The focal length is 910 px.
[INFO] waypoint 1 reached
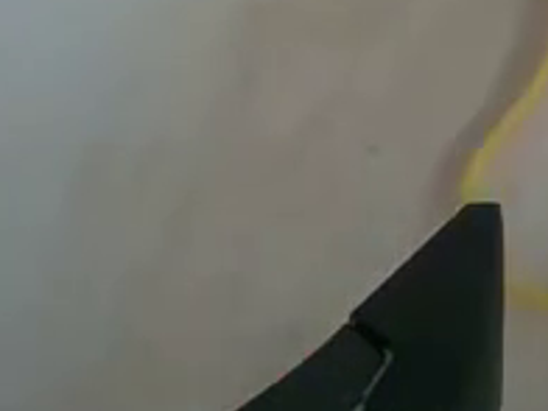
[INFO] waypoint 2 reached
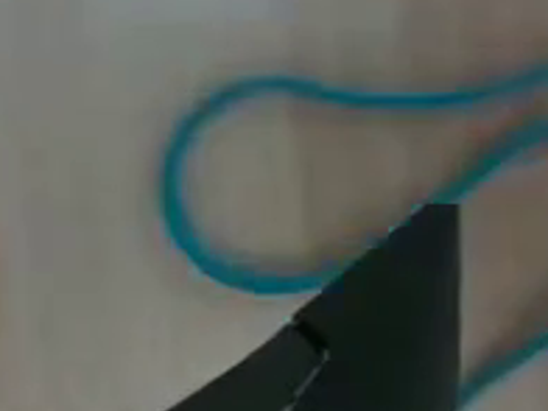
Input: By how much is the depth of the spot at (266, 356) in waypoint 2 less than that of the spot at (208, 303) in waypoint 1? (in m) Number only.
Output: 0.061
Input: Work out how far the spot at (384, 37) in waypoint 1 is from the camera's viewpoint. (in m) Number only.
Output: 0.138
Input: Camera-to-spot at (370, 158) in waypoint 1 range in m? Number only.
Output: 0.134
